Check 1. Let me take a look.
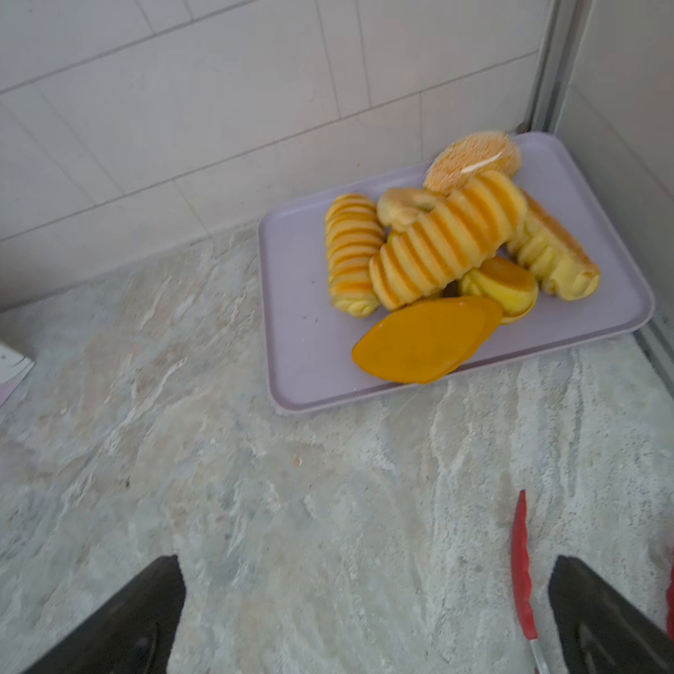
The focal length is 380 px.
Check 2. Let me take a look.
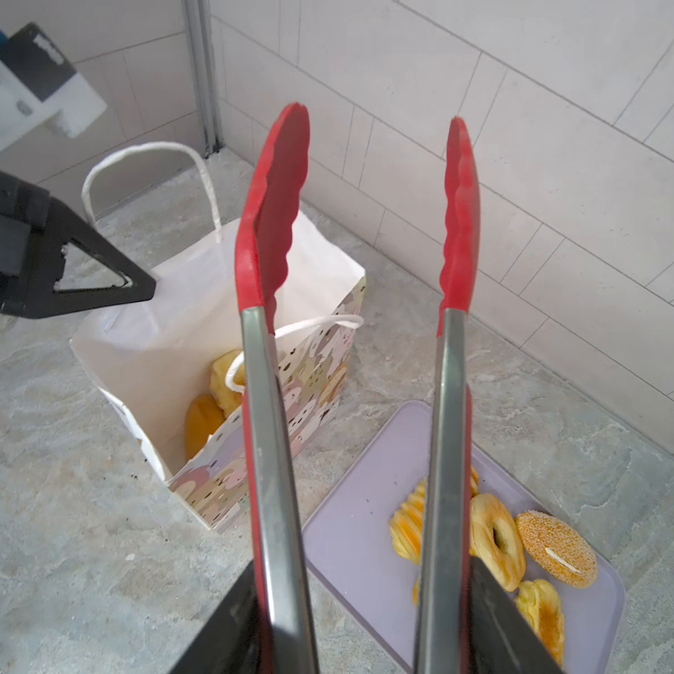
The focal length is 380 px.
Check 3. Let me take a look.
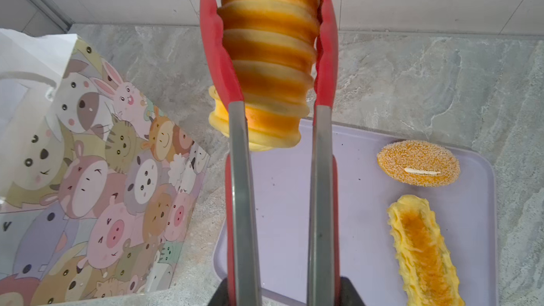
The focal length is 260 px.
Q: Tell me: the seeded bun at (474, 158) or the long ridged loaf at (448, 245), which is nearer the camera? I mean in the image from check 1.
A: The long ridged loaf.
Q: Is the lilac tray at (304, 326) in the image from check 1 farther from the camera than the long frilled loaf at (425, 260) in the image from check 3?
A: Yes.
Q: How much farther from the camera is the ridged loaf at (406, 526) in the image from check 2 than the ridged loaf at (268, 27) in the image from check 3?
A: 343 mm.
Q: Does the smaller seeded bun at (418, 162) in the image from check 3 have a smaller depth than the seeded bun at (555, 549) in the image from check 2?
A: Yes.
